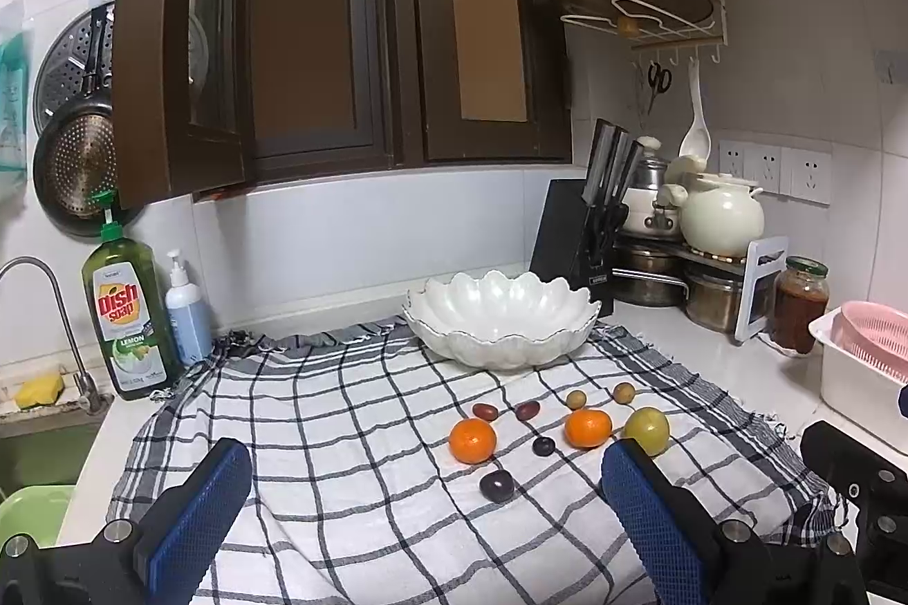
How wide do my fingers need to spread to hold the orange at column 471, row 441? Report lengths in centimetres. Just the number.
4.4
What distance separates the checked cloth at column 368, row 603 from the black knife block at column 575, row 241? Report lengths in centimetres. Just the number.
58.7
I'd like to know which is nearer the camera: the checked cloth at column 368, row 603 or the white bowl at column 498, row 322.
checked cloth
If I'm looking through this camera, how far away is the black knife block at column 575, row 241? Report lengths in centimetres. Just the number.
64.8
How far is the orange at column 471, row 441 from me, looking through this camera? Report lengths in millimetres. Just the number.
377
